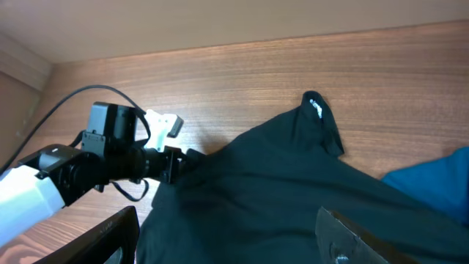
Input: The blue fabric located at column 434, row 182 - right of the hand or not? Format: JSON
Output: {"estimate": true}
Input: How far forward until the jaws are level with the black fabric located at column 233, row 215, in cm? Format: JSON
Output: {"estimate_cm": 28.6}
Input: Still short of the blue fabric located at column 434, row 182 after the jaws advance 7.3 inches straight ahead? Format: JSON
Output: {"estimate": true}
